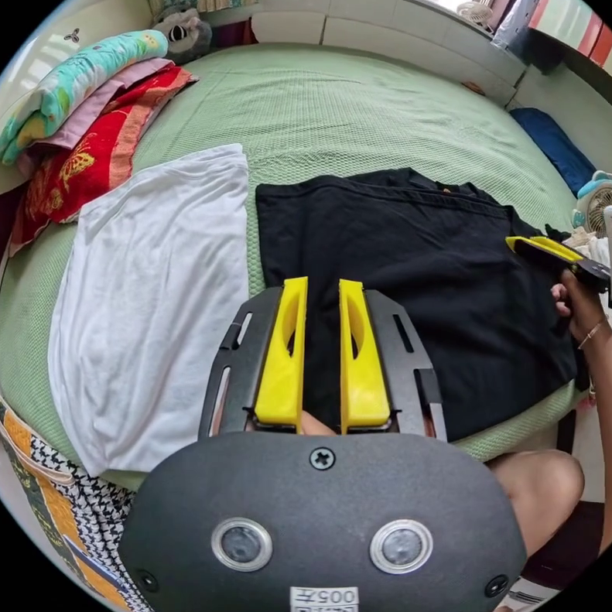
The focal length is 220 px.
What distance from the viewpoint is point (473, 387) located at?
0.232m

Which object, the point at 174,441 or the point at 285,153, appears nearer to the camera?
the point at 174,441

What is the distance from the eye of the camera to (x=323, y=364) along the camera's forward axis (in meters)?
0.233

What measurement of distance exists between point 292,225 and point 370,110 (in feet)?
1.426

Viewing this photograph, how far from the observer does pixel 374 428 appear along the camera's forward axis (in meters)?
0.064

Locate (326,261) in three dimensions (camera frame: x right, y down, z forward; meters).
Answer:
(0.024, -0.055, 0.261)

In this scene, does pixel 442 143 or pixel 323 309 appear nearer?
pixel 323 309

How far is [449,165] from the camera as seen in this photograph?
0.338 metres

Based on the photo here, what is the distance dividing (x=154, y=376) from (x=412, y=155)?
54.3 cm

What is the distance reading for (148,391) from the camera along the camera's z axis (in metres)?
0.187

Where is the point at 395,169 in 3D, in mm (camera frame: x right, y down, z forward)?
(149, -230, 302)

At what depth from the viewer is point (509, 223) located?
299 millimetres

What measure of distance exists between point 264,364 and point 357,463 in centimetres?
4.7

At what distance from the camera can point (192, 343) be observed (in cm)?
20.5

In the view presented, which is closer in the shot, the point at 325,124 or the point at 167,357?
the point at 167,357

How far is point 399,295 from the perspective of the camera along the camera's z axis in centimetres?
25.8

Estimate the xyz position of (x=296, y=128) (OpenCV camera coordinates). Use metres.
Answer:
(-0.026, -0.349, 0.342)

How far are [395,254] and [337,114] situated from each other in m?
0.375

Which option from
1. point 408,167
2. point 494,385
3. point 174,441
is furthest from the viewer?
point 408,167

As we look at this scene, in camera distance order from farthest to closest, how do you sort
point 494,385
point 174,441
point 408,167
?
point 408,167 > point 494,385 > point 174,441

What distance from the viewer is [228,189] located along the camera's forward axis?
22.7 cm

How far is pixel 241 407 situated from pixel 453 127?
2.676ft

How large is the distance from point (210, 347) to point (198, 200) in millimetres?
169
